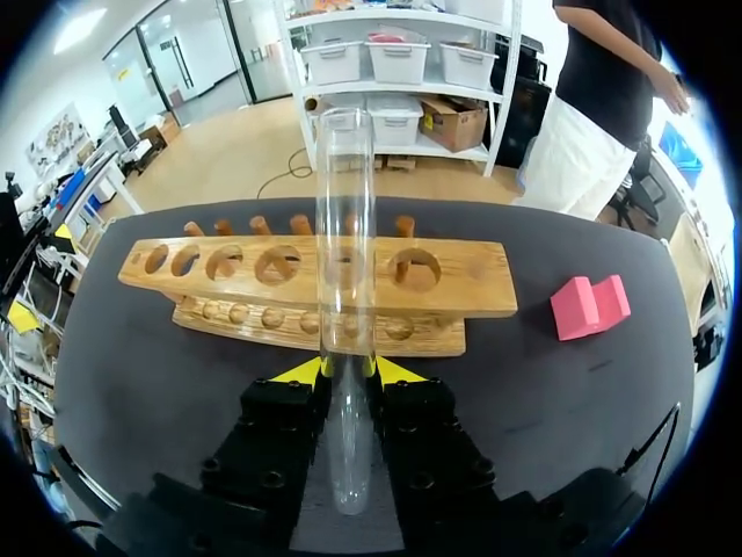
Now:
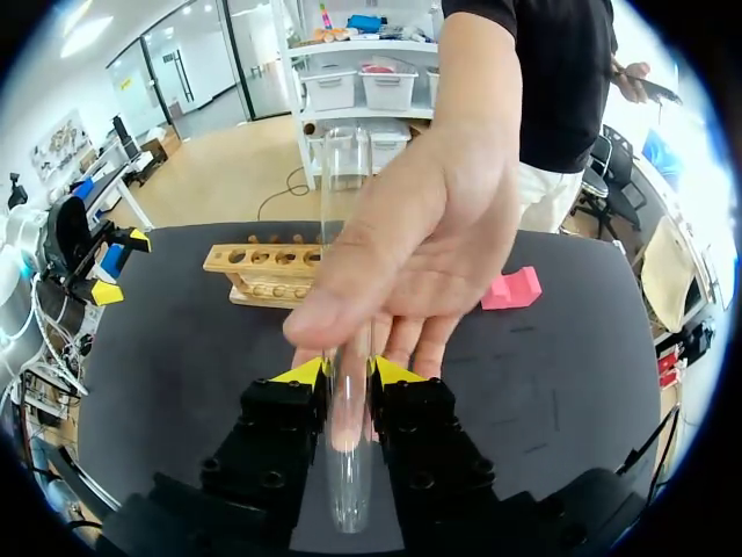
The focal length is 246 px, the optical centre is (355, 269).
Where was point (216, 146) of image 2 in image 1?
[216, 131]
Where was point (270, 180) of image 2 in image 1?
[271, 162]
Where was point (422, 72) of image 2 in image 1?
[435, 44]
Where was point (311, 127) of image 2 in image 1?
[313, 102]
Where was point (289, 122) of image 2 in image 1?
[291, 104]
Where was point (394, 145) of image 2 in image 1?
[405, 122]
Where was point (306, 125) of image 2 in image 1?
[308, 101]
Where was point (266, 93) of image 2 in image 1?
[267, 76]
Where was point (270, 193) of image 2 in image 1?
[270, 176]
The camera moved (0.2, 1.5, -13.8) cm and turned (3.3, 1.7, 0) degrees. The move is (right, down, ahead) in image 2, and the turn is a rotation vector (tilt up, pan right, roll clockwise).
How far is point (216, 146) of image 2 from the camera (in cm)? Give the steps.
Same point in image 1: (216, 131)
Lens distortion: too large to triangulate
Depth by eye ~ 241.5 cm
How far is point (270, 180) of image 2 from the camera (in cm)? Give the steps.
Same point in image 1: (271, 162)
Lens distortion: too large to triangulate
Depth by eye ~ 181.6 cm
